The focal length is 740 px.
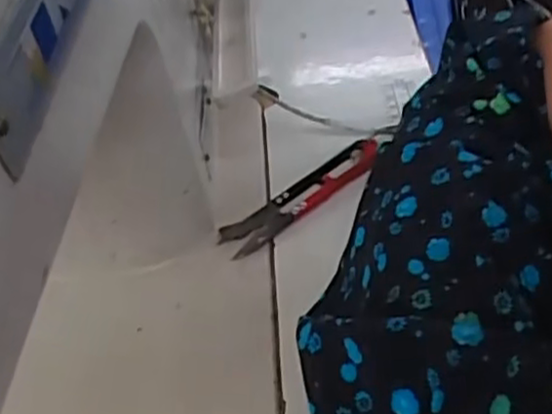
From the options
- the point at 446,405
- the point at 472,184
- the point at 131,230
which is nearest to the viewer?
the point at 446,405

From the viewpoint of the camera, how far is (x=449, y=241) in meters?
0.28

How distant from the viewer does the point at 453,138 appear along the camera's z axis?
31.1 cm

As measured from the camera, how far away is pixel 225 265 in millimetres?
379

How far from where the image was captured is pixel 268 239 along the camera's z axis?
388 mm

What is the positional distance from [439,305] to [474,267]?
0.02 m

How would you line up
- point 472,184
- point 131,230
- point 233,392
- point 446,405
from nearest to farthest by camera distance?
point 446,405 < point 472,184 < point 233,392 < point 131,230

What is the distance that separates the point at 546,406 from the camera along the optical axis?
0.25 metres

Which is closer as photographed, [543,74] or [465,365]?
[465,365]

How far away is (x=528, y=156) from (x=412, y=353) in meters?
0.11

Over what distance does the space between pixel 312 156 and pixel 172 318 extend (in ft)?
0.49

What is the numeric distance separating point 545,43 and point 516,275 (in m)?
0.11

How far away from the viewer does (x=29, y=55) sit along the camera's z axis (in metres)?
0.18

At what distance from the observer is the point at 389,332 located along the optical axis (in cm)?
24.8

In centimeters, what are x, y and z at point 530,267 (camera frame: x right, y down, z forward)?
(9.8, 2.3, 28.5)

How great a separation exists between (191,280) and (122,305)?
36 mm

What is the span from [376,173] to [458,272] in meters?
0.07

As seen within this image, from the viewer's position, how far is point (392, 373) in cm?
24.5

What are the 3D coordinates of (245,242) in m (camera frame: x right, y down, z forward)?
(-0.016, 0.018, 0.389)

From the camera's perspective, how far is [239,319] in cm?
35.6

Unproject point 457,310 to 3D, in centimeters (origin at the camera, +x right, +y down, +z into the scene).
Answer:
(6.6, 3.8, 26.9)

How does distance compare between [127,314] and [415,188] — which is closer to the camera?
[415,188]

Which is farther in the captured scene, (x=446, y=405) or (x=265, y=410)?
(x=265, y=410)
